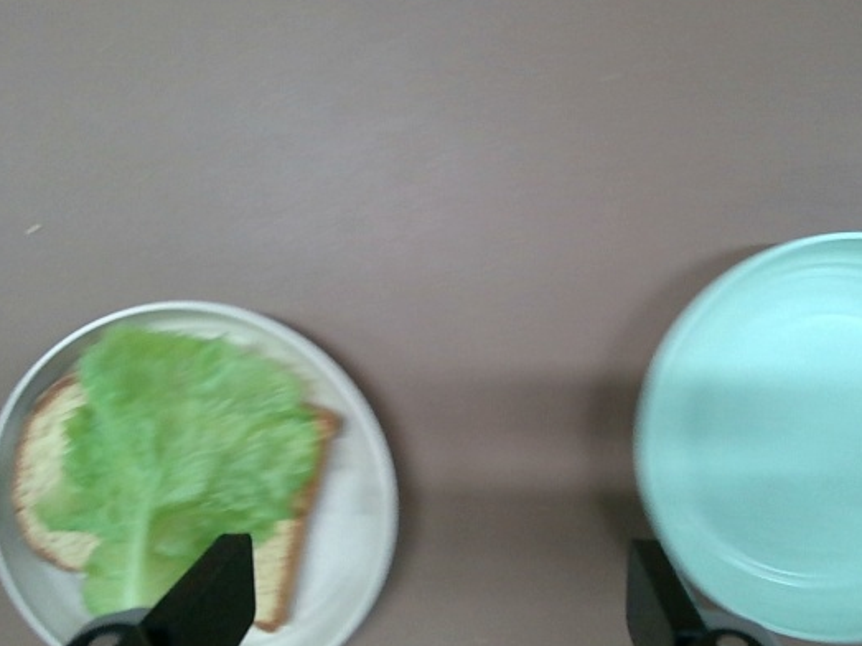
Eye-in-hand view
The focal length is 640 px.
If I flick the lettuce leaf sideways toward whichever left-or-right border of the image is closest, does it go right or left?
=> left
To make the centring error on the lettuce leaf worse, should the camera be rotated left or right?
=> right
